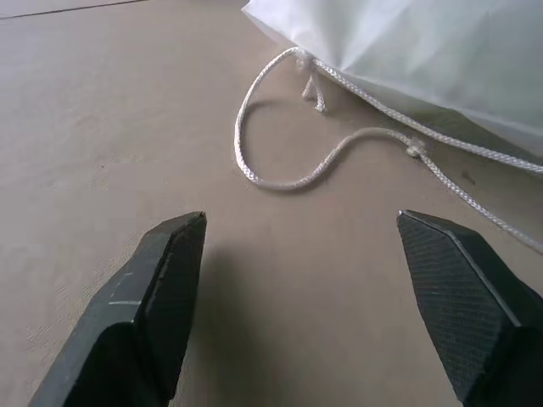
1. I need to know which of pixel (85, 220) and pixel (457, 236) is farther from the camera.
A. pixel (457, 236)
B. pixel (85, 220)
B. pixel (85, 220)
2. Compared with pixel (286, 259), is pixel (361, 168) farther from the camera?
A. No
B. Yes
B. Yes
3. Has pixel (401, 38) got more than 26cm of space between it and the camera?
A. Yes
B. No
B. No
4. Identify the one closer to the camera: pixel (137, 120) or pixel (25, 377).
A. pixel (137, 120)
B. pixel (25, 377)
B. pixel (25, 377)
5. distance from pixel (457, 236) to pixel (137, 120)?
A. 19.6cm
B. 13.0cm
B. 13.0cm
